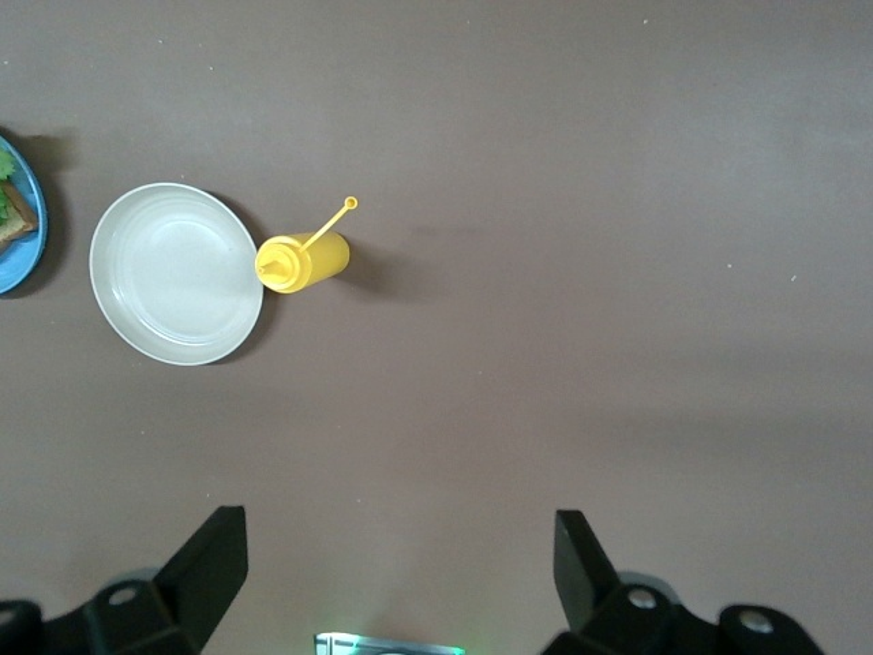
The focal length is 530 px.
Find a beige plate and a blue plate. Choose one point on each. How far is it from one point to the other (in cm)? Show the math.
Beige plate: pixel (178, 273), depth ≈ 58.5 cm
Blue plate: pixel (25, 240), depth ≈ 59.5 cm
Offset across the image ≈ 18.5 cm
Depth offset = 59.5 − 58.5 = 1.0 cm
Total distance = √(offset across the image² + depth offset²) = √(18.5² + 1.0²) = 18.5 cm
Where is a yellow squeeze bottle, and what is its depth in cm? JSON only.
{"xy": [307, 259], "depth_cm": 43.9}
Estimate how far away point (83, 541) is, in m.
0.685
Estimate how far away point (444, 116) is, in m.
0.528
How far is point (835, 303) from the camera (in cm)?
53.0
